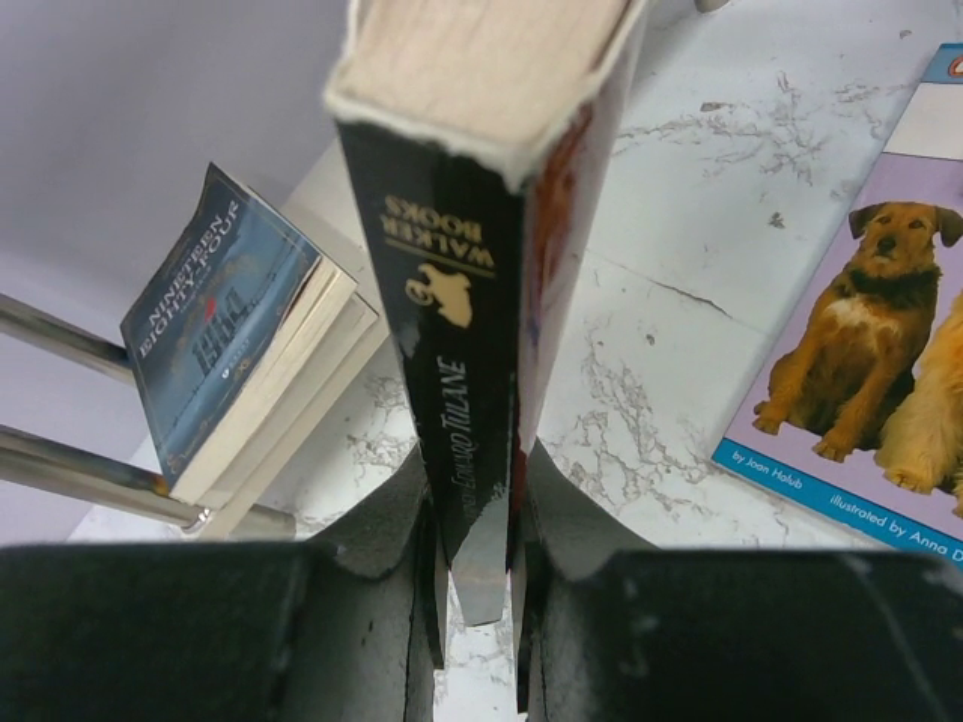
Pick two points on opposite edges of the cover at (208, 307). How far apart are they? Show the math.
Physical span: about 14.5 cm
Edges: (145, 416), (267, 206)
Span in pixels = sqrt((267 - 145)^2 + (416 - 206)^2) = 243 px
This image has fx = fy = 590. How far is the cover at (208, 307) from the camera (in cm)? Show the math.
Distance from the camera = focal length * physical span / span in pixels = 590 * 14.5 / 243 = 35.2 cm
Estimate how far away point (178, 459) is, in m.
0.30
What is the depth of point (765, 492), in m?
0.24
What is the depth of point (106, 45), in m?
0.41
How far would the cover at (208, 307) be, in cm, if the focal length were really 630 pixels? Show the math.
Distance from the camera = focal length * physical span / span in pixels = 630 * 14.5 / 243 = 37.6 cm
